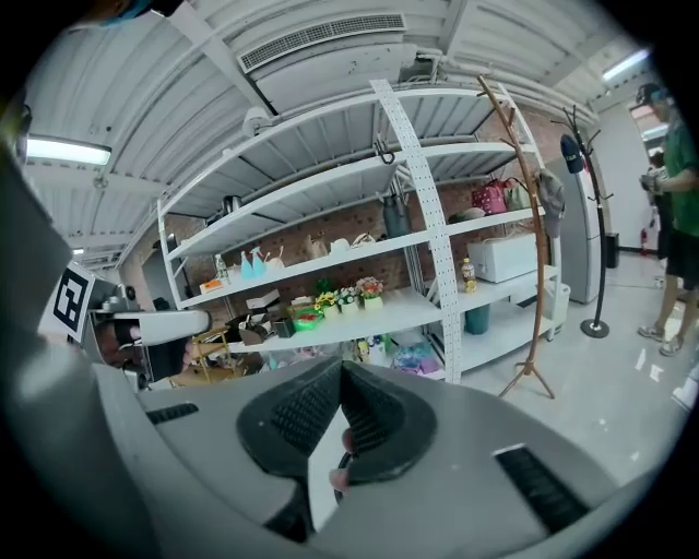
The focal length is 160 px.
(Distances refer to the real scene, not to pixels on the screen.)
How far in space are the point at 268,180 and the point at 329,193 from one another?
75.2 cm

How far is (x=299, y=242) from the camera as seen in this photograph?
4.913 feet

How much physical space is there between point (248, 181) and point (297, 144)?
1.895 feet

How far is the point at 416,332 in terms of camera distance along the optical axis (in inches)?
55.81

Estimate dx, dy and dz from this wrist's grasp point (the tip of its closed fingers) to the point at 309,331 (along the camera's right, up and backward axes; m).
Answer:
(-0.238, -0.271, -0.936)

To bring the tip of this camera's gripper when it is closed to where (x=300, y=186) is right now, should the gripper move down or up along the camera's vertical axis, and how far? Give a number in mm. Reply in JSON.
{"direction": "up", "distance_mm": 546}

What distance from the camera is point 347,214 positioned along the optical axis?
4.592ft

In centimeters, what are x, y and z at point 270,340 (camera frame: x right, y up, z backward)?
(-51.5, -39.2, -102.1)

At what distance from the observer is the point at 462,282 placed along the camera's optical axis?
42.30 inches

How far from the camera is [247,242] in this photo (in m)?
1.534

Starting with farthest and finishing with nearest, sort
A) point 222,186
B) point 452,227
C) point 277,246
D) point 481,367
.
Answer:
point 277,246
point 222,186
point 481,367
point 452,227

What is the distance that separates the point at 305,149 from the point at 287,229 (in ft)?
2.374

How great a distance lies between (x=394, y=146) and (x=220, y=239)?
65.59 inches

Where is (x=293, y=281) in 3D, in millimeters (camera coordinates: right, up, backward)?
(-529, 7, -1580)

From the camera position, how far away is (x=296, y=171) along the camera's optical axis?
128.3cm

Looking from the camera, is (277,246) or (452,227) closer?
(452,227)

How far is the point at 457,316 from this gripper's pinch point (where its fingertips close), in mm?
947

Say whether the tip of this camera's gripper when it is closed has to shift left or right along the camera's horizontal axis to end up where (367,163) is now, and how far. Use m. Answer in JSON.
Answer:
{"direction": "right", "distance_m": 0.107}

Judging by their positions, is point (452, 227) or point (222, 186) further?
point (222, 186)

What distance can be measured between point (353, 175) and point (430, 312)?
0.862 metres

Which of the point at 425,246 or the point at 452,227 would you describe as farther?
the point at 425,246

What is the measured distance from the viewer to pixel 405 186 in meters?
1.209

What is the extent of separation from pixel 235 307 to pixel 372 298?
162.1 centimetres

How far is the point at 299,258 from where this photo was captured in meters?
1.529

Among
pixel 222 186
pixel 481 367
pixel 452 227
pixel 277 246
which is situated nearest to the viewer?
pixel 452 227

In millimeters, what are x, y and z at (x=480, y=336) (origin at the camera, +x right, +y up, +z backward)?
(1016, -420, -1032)

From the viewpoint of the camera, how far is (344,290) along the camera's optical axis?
1.095 metres
